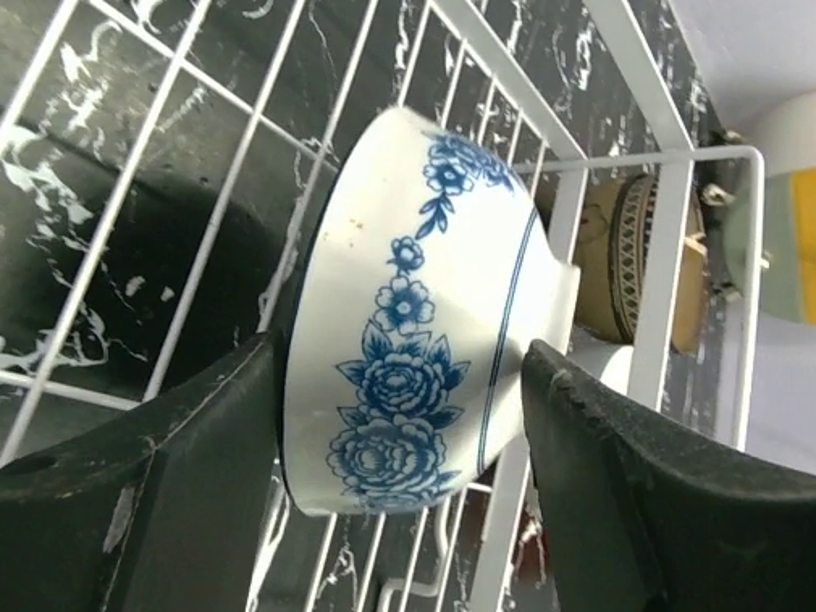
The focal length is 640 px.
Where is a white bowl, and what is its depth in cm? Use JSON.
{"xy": [432, 286], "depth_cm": 12.9}
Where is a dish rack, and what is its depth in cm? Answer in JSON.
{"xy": [504, 517], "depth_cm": 27.7}
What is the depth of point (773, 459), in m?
0.811
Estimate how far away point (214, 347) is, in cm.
21.9
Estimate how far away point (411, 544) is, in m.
0.309
